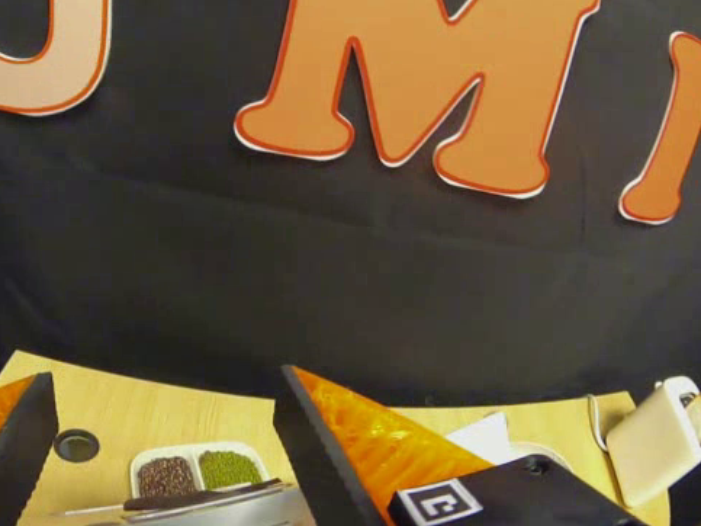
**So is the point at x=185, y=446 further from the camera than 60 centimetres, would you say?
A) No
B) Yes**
A

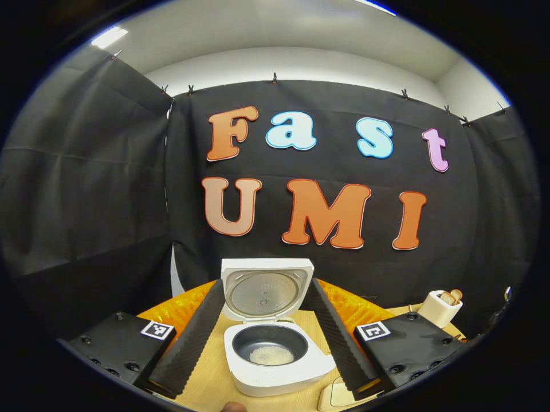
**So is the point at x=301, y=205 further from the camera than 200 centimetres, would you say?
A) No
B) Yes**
A

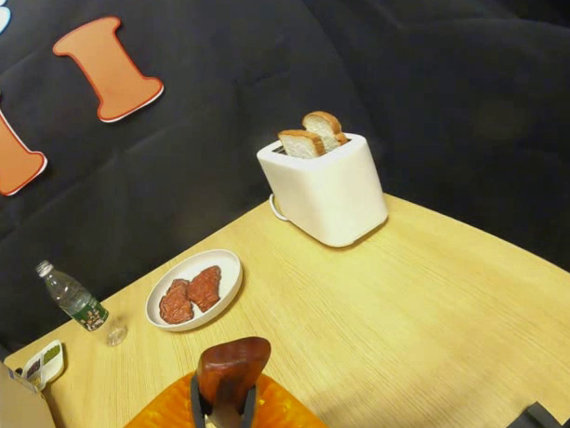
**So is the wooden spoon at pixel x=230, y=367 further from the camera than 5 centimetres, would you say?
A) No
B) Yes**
B

